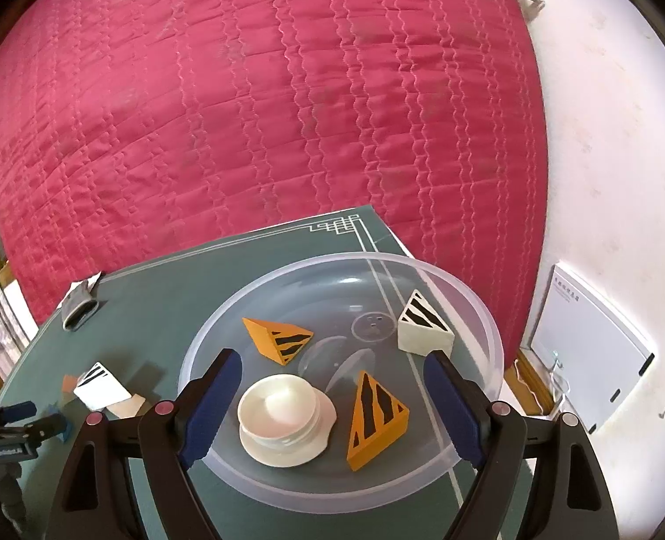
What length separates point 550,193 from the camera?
0.523 m

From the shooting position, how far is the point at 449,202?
0.511 meters

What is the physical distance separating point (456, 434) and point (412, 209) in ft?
1.607

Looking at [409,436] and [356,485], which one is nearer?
[356,485]

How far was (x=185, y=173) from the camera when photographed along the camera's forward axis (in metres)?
0.441

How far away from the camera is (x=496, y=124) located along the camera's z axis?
43.8cm

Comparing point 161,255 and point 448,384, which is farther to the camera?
point 161,255

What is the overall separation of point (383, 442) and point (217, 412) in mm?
90

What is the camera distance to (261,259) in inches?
14.96

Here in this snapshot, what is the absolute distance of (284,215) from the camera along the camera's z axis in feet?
1.641

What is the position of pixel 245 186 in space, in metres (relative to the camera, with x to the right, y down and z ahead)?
(-0.161, -0.155, 0.469)

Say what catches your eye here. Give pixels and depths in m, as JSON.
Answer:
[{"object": "bowl", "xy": [484, 314], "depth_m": 0.165}]

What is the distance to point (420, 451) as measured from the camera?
0.125 metres

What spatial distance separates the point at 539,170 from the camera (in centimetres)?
49.0

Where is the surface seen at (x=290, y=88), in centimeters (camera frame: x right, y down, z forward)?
(-7.2, -31.6, 39.2)

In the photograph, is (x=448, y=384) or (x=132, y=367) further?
(x=132, y=367)

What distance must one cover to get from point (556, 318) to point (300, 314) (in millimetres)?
767

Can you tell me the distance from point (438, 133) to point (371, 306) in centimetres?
40.0
